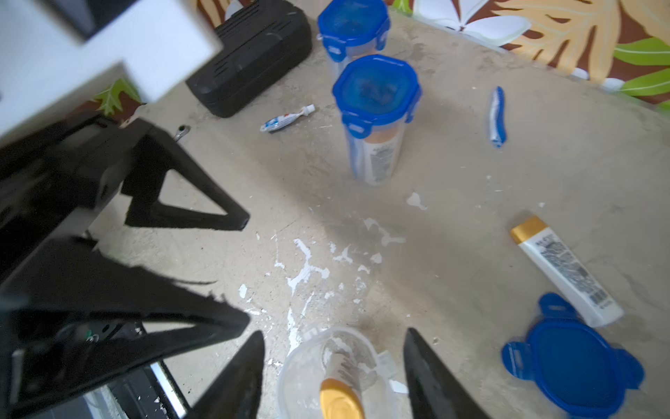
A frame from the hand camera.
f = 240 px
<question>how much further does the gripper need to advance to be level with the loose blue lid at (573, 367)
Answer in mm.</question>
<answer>92mm</answer>
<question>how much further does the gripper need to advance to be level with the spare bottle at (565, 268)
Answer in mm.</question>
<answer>149mm</answer>
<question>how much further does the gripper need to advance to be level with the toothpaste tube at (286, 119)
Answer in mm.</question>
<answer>371mm</answer>
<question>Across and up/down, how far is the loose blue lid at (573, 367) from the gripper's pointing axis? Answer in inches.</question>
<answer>9.9in right / 6.4in down</answer>
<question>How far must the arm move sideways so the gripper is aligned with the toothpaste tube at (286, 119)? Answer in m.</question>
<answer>0.086m left</answer>
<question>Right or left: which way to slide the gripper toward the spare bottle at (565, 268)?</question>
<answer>right</answer>
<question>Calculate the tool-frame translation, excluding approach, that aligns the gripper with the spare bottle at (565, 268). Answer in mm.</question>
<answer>260mm right / 87mm down</answer>
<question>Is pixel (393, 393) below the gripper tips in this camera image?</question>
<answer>yes</answer>
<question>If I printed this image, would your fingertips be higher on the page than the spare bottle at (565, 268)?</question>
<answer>no</answer>
